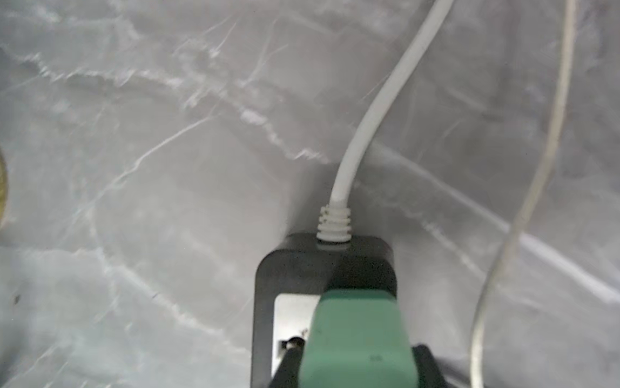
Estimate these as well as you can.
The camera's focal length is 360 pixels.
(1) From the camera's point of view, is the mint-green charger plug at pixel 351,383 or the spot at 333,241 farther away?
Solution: The spot at 333,241.
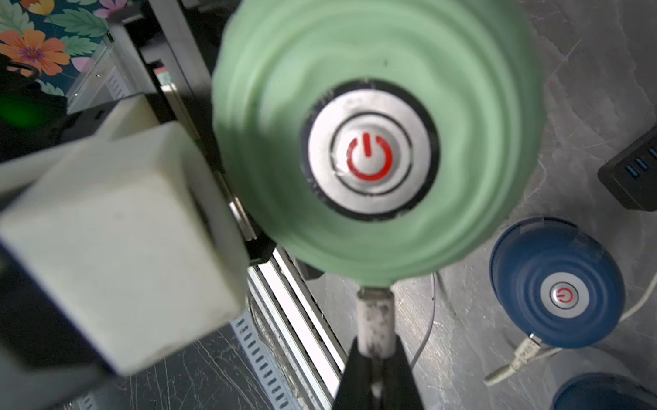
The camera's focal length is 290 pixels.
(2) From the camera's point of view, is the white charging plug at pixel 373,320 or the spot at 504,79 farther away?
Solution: The white charging plug at pixel 373,320.
